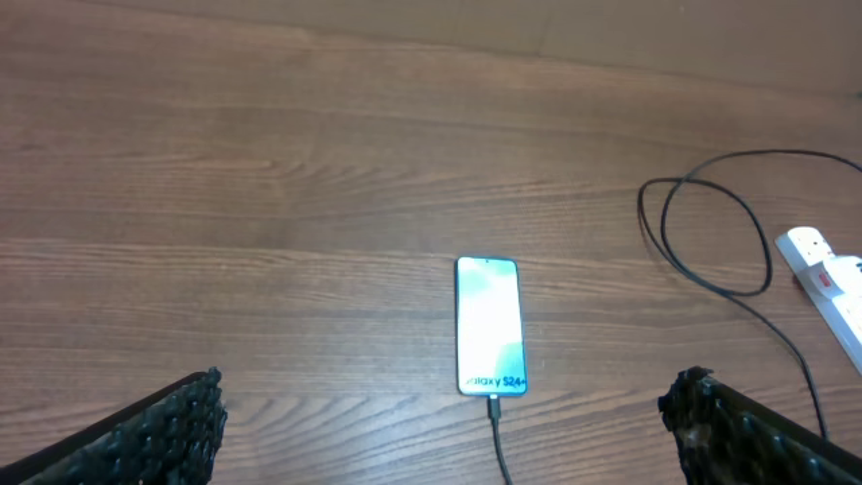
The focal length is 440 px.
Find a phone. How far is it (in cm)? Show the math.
Location: (492, 352)
Edge pixels: (487, 258), (493, 394)
Apparent size = √((493 − 487)² + (394 − 258)²) = 136 px
Actual size ≈ 15.7 cm
Depth = focal length × actual size ÷ apparent size = 440 × 15.7 ÷ 136 = 50.8 cm
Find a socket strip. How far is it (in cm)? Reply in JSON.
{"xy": [803, 247], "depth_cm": 61.1}
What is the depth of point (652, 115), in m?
0.716
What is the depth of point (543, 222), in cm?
57.8
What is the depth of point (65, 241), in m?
0.454
